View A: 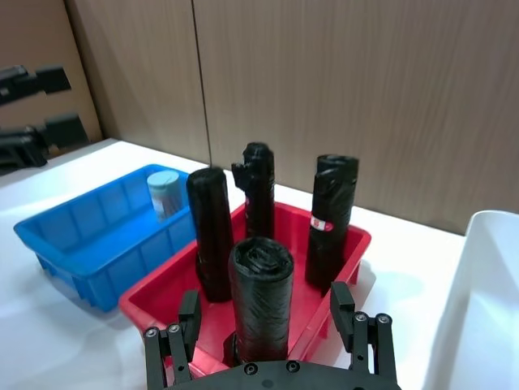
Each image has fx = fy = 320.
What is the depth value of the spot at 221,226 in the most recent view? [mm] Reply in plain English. Its depth is about 337 millimetres.
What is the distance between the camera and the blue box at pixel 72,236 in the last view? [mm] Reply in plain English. Roughly 482 millimetres.
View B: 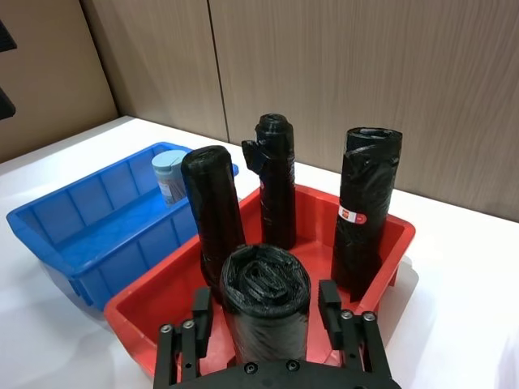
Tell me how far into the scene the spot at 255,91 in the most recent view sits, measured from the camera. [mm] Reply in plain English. Maybe 563 millimetres.
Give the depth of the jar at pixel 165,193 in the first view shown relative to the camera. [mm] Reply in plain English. Approximately 491 millimetres.
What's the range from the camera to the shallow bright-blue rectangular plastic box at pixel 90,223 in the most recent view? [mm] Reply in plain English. Approximately 461 millimetres.
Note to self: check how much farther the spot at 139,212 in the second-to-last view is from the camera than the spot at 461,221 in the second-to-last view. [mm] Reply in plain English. by 75 millimetres
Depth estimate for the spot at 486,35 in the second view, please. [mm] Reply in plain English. I'd say 336 millimetres.
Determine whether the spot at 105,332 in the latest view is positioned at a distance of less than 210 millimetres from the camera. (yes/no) No.
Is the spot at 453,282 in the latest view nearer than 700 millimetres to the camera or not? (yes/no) Yes.
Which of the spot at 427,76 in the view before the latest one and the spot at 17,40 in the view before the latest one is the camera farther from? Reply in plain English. The spot at 17,40 in the view before the latest one, I'd say.
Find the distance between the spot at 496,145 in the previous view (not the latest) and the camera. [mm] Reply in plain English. Roughly 419 millimetres from the viewpoint.
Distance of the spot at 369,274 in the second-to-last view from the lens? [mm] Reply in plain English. Close to 427 millimetres.
